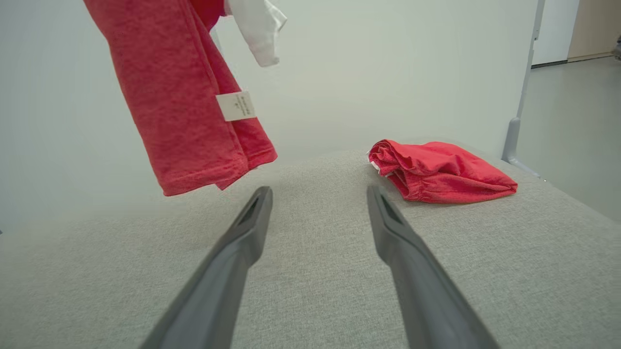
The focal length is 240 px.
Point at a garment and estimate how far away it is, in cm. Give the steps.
Location: (438, 175)
Edges: (377, 169), (506, 175)
Size in the image = √((506 − 377)² + (175 − 169)²) = 129 px
Actual size ≈ 16.6 cm
Depth = focal length × actual size / size in the image = 240 × 16.6 / 129 = 30.9 cm
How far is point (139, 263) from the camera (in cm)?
29.5
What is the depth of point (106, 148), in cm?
75.9
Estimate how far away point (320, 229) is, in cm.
29.9
